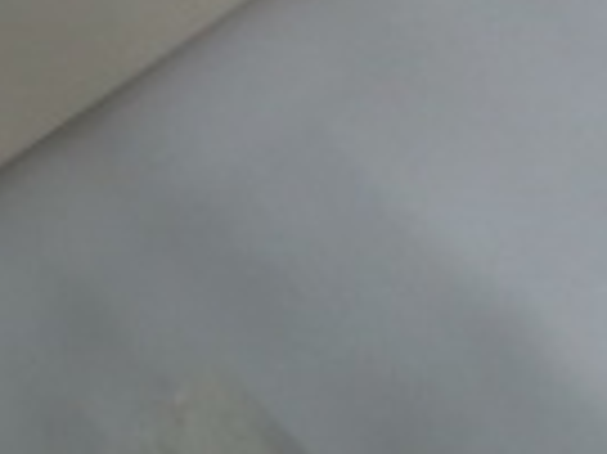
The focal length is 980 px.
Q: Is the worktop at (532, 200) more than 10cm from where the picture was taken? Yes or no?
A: Yes.
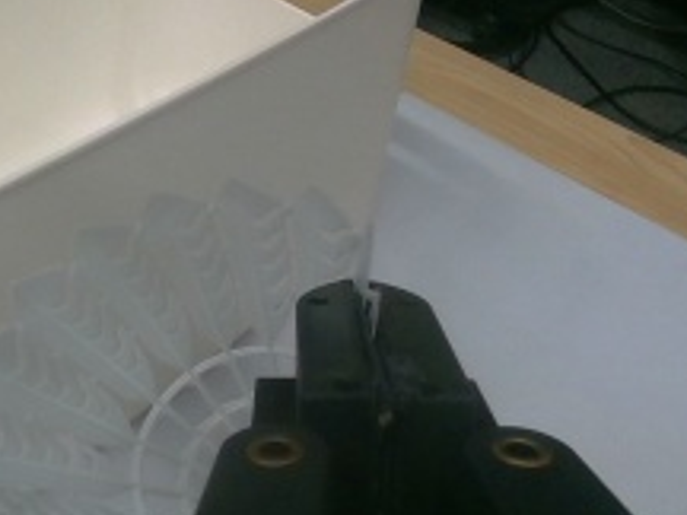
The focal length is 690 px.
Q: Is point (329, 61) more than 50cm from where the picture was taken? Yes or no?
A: No.
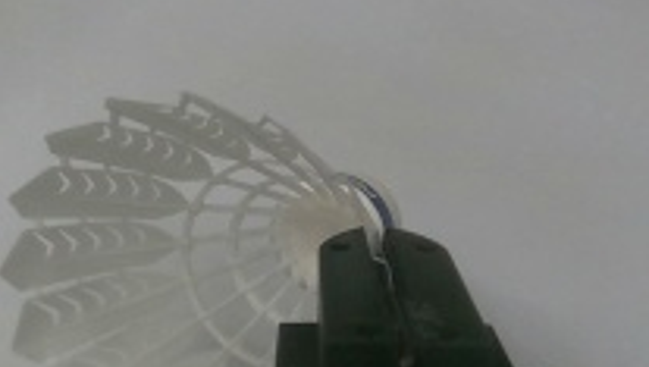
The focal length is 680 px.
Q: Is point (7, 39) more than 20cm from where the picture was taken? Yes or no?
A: Yes.
